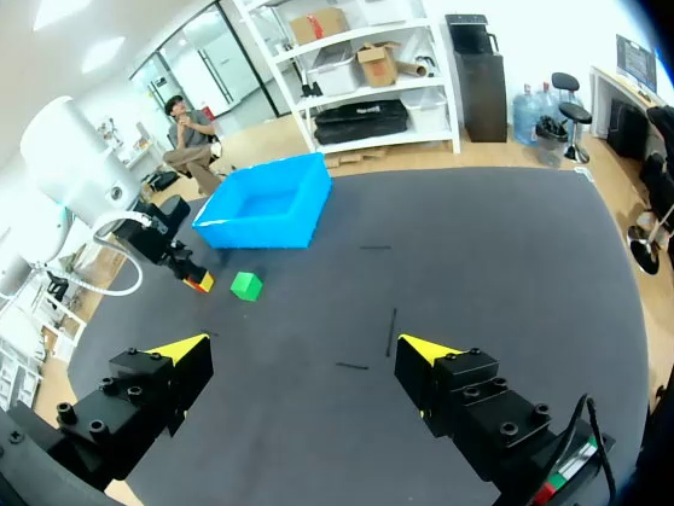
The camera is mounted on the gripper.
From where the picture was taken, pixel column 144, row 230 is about 26.6 centimeters away.
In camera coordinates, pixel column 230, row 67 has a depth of 276.5 centimeters.
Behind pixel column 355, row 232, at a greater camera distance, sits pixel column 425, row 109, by 104.9 centimeters.
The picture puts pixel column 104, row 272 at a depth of 218.1 centimeters.
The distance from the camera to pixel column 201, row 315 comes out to 36.8 centimeters.
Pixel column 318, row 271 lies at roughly 35.5 centimeters from the camera.
